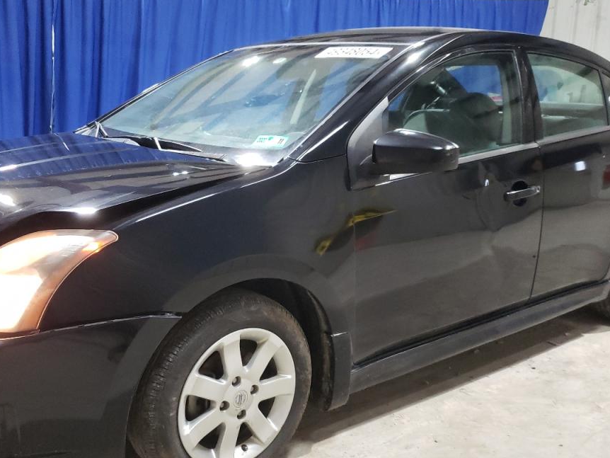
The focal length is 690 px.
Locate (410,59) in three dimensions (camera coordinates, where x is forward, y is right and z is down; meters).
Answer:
(2.36, 0.35, -0.58)

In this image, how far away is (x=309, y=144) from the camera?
2059 millimetres

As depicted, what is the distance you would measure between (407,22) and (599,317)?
528 centimetres

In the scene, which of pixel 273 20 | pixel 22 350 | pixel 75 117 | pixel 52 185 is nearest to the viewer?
pixel 22 350

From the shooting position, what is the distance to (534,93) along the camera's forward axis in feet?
9.05

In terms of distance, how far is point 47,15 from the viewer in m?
4.66

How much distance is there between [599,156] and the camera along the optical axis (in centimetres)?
298

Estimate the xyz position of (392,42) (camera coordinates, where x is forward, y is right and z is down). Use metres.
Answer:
(2.52, 0.31, -0.68)

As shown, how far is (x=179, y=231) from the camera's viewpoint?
1.75m

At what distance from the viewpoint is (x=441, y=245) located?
238cm

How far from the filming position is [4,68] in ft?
14.7

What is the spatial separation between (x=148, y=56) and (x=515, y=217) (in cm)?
372

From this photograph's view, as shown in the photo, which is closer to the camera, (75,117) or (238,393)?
(238,393)

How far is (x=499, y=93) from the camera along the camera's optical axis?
2.73m

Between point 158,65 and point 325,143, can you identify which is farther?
point 158,65

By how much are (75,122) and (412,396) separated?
349cm

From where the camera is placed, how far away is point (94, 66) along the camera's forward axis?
5.11m

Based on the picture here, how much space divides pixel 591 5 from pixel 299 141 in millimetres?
8302

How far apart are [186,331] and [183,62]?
432cm

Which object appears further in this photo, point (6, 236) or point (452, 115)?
point (452, 115)

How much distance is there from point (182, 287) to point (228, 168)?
42 cm

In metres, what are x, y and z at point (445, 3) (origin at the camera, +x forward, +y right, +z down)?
(8.50, 1.69, -2.73)

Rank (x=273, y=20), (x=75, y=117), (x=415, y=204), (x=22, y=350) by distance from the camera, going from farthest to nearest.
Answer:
1. (x=273, y=20)
2. (x=75, y=117)
3. (x=415, y=204)
4. (x=22, y=350)
